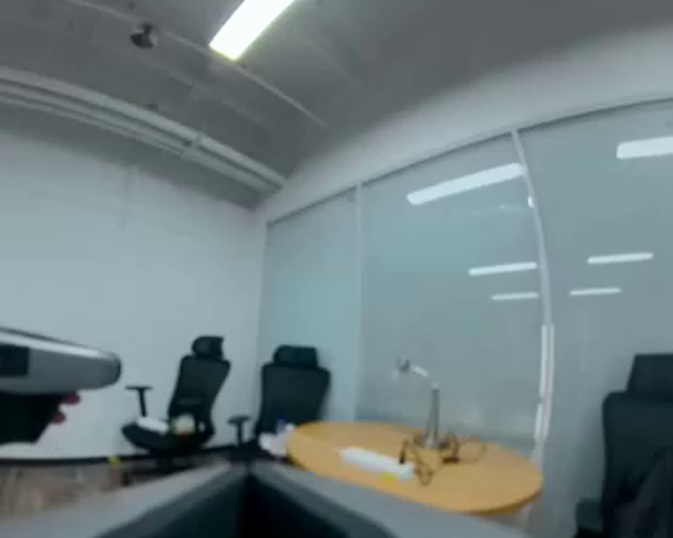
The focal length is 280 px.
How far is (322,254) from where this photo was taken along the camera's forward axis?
7.709 feet

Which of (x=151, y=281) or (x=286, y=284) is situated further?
(x=286, y=284)

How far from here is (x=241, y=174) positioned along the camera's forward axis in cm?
263.9

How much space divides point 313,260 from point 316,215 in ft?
1.35

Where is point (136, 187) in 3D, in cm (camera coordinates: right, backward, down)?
(-172.0, -212.8, -82.9)

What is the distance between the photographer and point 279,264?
2.65 m

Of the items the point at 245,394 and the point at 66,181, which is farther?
the point at 245,394

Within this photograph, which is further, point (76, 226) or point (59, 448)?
point (76, 226)

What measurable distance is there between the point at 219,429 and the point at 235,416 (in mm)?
871

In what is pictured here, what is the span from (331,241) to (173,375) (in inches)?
68.33

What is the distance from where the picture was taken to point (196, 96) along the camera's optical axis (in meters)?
2.65

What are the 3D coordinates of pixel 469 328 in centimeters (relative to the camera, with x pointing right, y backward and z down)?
(73.2, -154.4, 29.5)

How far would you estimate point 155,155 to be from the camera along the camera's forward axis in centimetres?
234.7

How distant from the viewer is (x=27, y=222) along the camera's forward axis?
4.425 feet

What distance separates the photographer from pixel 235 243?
279.8 centimetres

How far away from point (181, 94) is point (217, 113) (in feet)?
1.42

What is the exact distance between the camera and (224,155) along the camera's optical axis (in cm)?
239.2

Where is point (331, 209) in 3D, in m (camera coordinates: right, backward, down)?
(-0.031, -2.428, -0.492)

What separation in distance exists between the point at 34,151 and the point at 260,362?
2.80 m

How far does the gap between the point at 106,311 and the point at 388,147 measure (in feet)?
8.28

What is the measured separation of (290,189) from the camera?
2.84 m
